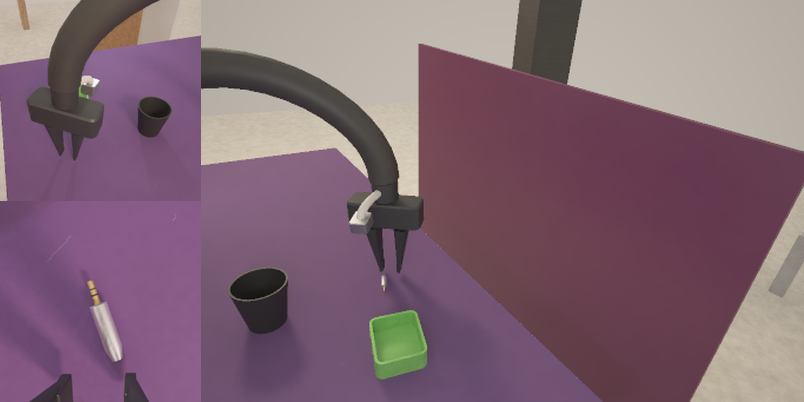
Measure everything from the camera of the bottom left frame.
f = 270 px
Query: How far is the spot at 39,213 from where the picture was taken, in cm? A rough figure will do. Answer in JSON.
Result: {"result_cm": 15}
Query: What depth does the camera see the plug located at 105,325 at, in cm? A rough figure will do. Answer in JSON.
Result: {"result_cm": 15}
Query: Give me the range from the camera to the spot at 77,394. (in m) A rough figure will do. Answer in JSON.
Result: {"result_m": 0.17}
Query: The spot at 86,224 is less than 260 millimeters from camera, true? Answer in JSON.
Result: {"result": true}
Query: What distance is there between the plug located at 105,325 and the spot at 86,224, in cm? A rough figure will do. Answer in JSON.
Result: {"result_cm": 6}
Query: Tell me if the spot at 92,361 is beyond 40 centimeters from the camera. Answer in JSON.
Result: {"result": false}
